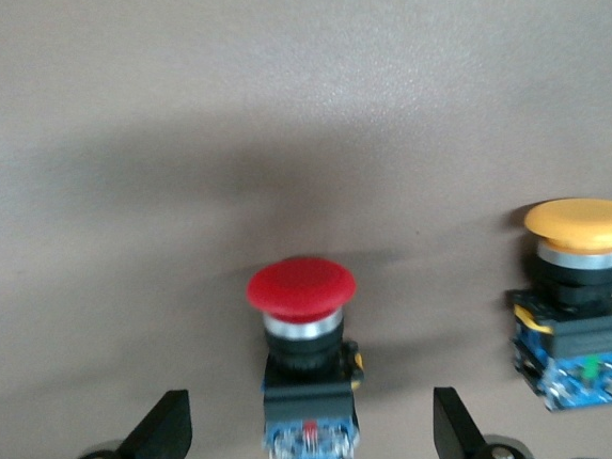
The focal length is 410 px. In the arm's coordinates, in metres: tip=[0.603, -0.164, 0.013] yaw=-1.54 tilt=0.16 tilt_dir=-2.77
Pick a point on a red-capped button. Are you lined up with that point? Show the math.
Red-capped button: at (302, 361)
Where the gripper would land: (311, 395)
Error right in the picture ≈ -0.002 m
Error up in the picture ≈ 0.022 m
Picture right, in the arm's axes = (cos(yaw), sin(yaw)) = (cos(-1.54), sin(-1.54)) = (0.031, -1.000)
Picture up, in the arm's axes = (-sin(yaw), cos(yaw)) = (1.000, 0.031)
Move = error right × picture right + error up × picture up = -0.002 × (0.031, -1.000) + 0.022 × (1.000, 0.031) = (0.022, 0.003) m
Goal = tip + move = (0.603, -0.164) + (0.022, 0.003) = (0.625, -0.161) m
Length of the move = √(0.022² + 0.003²) = 0.022 m
Lined up (within 0.02 m)? 0.022 ≥ 0.02, so no
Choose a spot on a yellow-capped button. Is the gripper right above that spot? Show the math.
Yellow-capped button: at (576, 307)
Where the gripper would land: (311, 395)
Error right in the picture ≈ 0.097 m
Error up in the picture ≈ 0.038 m
Picture right, in the arm's axes = (cos(yaw), sin(yaw)) = (cos(-1.54), sin(-1.54)) = (0.031, -1.000)
Picture up, in the arm's axes = (-sin(yaw), cos(yaw)) = (1.000, 0.031)
Move = error right × picture right + error up × picture up = 0.097 × (0.031, -1.000) + 0.038 × (1.000, 0.031) = (0.041, -0.096) m
Goal = tip + move = (0.603, -0.164) + (0.041, -0.096) = (0.644, -0.260) m
Length of the move = √(0.041² + (-0.096)²) = 0.104 m
Lined up (within 0.02 m)? 0.104 ≥ 0.02, so no
